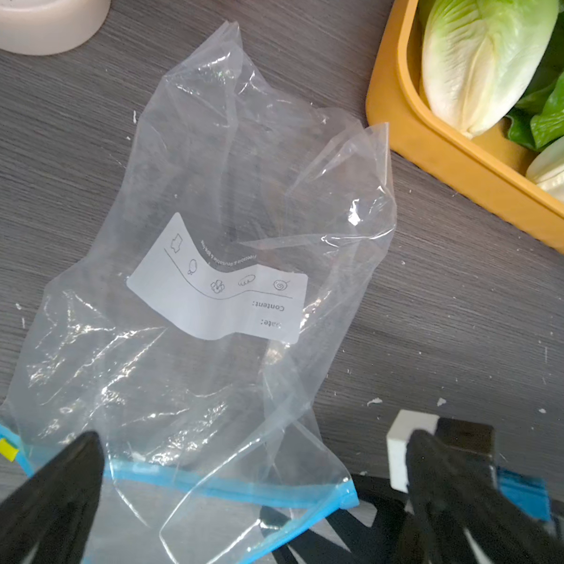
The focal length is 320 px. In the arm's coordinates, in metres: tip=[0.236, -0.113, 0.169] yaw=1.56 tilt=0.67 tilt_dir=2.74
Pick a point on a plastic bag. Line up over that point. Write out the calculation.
Plastic bag: at (179, 412)
Spot straight below the gripper: (191, 370)
Error right in the picture ≈ -0.009 m
Error up in the picture ≈ -0.029 m
Picture right, in the arm's axes = (cos(yaw), sin(yaw)) = (cos(1.56), sin(1.56)) = (0.011, 1.000)
Picture up, in the arm's axes = (-sin(yaw), cos(yaw)) = (-1.000, 0.011)
Move = error right · picture right + error up · picture up = -0.009 · (0.011, 1.000) + (-0.029) · (-1.000, 0.011) = (0.029, -0.009) m
New position = tip + move = (0.236, -0.113) + (0.029, -0.009) = (0.265, -0.122) m
Distance to move = √(0.029² + (-0.009)²) = 0.030 m
Lined up already (within 0.02 m)? 0.030 ≥ 0.02, so no
